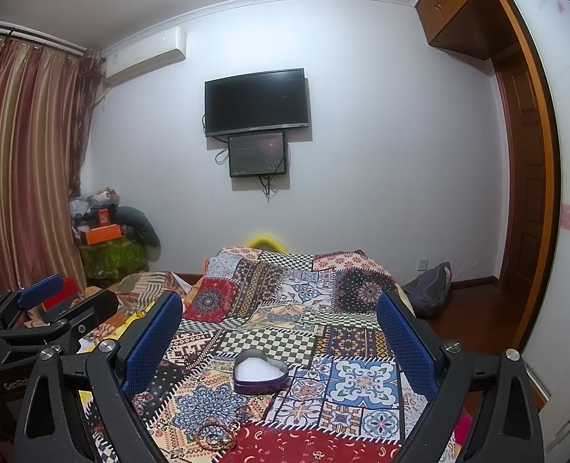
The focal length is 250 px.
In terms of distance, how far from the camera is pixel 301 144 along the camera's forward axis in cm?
159.8

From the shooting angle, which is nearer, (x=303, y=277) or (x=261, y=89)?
(x=303, y=277)

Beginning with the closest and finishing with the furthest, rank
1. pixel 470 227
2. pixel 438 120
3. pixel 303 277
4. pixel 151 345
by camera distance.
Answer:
pixel 151 345, pixel 303 277, pixel 438 120, pixel 470 227

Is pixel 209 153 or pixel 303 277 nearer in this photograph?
pixel 303 277

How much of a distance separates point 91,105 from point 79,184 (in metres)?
0.789

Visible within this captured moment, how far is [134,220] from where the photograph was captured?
5.289ft

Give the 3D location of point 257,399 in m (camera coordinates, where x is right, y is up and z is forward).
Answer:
(-0.043, -0.275, 0.334)

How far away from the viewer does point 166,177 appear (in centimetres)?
174.0

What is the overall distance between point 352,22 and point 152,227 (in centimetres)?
227.1

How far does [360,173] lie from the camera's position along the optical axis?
1.597 meters

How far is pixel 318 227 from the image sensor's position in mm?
1710

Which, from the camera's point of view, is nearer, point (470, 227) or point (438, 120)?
point (438, 120)

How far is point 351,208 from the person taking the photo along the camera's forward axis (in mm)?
1657

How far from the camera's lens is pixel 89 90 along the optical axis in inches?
58.62

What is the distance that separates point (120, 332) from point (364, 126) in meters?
1.756

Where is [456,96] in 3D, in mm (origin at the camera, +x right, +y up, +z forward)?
(1366, 1049, 1364)

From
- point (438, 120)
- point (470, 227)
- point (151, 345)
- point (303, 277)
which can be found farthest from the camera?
point (470, 227)

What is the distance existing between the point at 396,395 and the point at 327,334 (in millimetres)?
232

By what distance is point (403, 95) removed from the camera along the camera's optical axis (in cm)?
143.5

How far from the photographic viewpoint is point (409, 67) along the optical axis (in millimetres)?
1372

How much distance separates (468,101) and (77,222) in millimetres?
3272

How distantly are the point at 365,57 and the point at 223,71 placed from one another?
3.497 ft

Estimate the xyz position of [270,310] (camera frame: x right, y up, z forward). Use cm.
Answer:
(-4.6, -25.8, 77.5)
